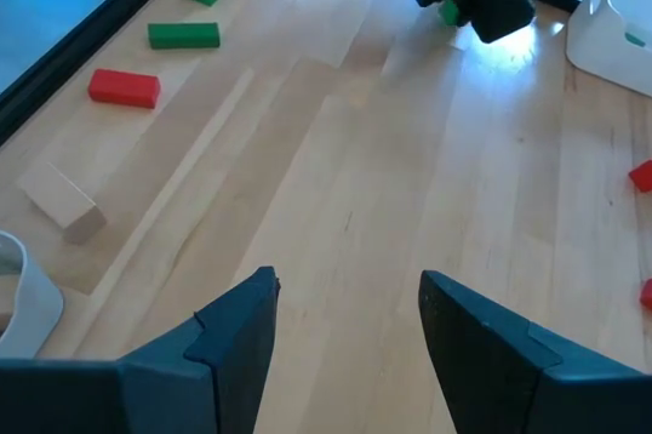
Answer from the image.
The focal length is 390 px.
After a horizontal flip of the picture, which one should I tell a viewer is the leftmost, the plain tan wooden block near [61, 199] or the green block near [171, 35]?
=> The green block.
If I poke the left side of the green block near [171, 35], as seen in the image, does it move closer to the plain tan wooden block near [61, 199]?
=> No.
